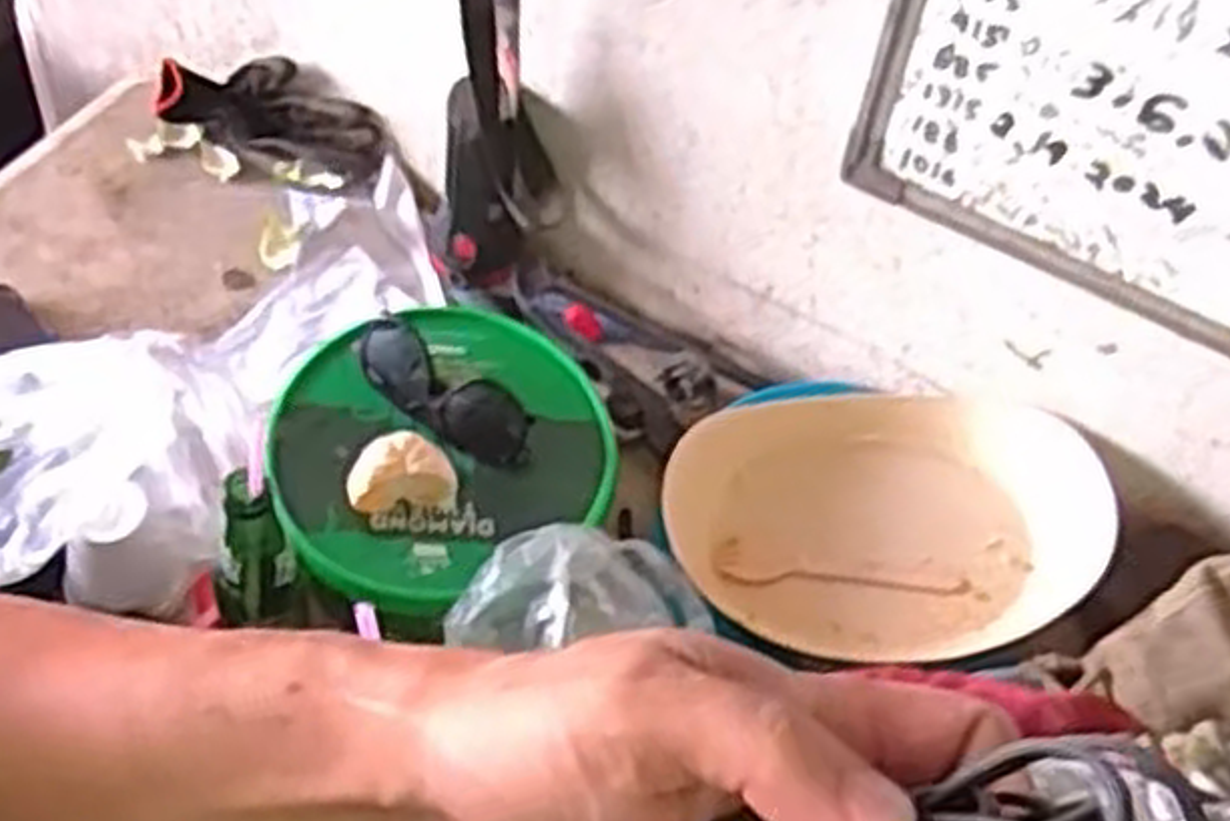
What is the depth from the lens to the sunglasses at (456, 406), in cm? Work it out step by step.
Edges: (358, 336), (527, 452)
Real span across the view ≈ 13.7 cm
Span in the image = √((527 - 358)² + (452 - 336)²) = 205 px
Focal length ≈ 1460 px
Distance from the camera = focal length · real span / span in the image = 1460 · 13.7 / 205 = 97.6 cm
